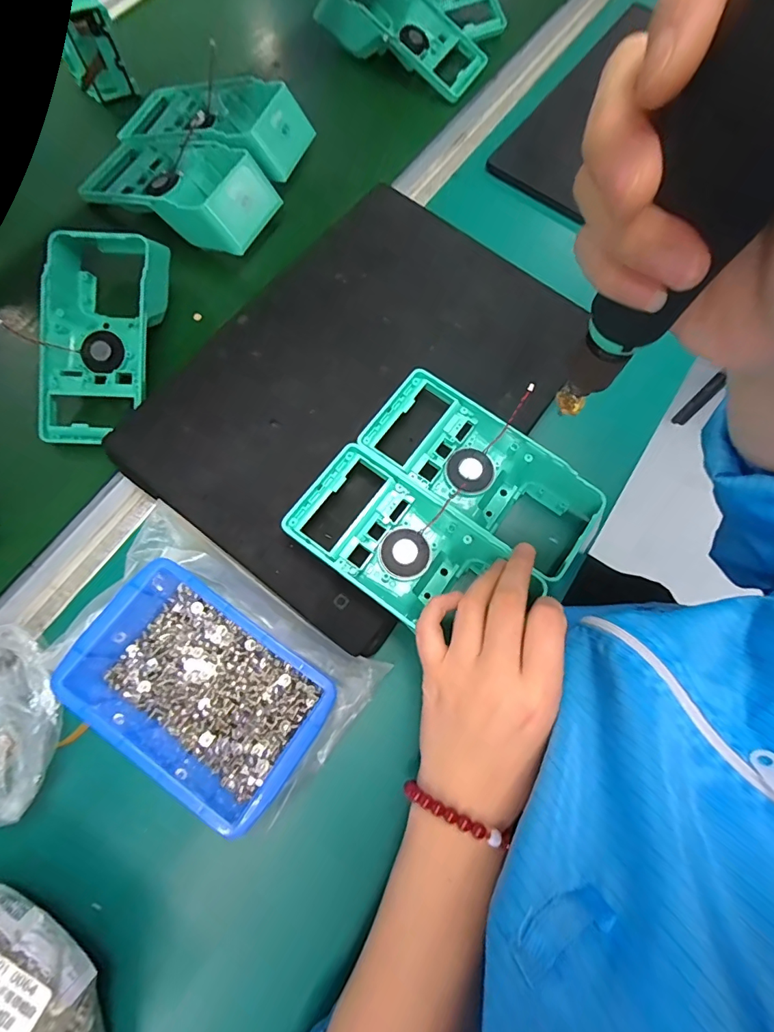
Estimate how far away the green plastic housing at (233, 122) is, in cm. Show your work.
Endpoints: (147, 96), (314, 140)
Real span: about 16.8 cm
Span in the image = sqrt((314 - 147)^2 + (140 - 96)^2) = 173 px
Focal length: about 460 px
Distance from the camera = focal length * real span / span in the image = 460 * 16.8 / 173 = 44.7 cm
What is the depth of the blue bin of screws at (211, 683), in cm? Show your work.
Endpoints: (97, 617), (293, 773)
Real span: about 15.8 cm
Span in the image = sqrt((293 - 97)^2 + (773 - 617)^2) = 251 px
Distance from the camera = focal length * real span / span in the image = 460 * 15.8 / 251 = 29.0 cm
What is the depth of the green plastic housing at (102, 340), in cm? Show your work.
Endpoints: (106, 231), (95, 446)
Real span: about 17.4 cm
Span in the image = sqrt((106 - 95)^2 + (446 - 231)^2) = 215 px
Distance from the camera = focal length * real span / span in the image = 460 * 17.4 / 215 = 37.2 cm
